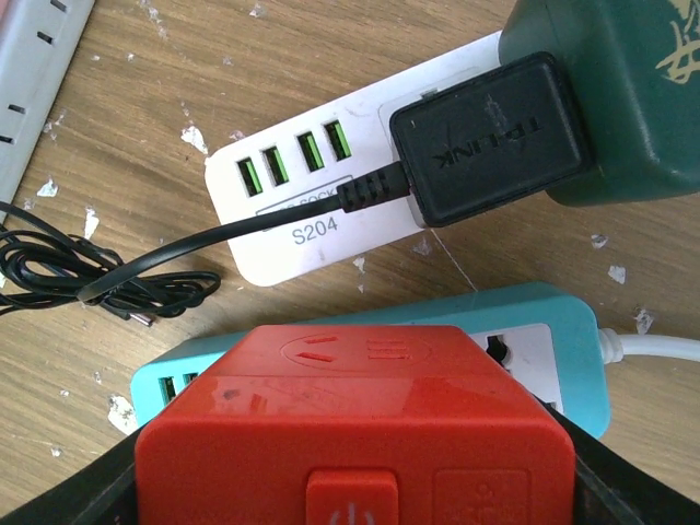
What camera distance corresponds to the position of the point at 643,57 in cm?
7.0

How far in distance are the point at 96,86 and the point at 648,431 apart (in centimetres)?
25.9

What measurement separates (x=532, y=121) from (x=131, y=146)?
158 mm

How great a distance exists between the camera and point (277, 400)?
6.3 cm

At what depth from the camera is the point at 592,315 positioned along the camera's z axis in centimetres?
13.3

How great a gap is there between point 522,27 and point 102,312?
0.611 ft

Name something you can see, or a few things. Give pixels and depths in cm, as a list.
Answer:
- red cube adapter (356,439): 5.6 cm

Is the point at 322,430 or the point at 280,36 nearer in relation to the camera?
the point at 322,430

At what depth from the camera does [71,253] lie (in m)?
0.133

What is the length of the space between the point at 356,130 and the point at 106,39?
0.392 ft

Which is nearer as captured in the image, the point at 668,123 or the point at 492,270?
the point at 668,123

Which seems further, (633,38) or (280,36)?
(280,36)

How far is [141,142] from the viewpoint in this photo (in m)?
0.175

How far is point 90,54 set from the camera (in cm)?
17.5

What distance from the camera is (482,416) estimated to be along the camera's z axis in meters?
0.058

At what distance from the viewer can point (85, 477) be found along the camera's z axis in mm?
59

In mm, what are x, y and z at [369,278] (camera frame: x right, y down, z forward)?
(7, 6, 169)

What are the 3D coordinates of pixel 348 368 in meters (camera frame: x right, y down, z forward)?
(-0.001, 0.019, 0.079)
